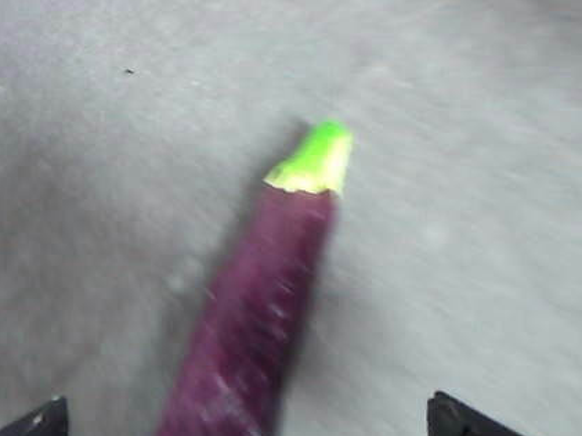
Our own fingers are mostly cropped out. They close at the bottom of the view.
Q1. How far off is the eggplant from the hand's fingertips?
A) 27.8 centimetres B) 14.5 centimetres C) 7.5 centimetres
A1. C

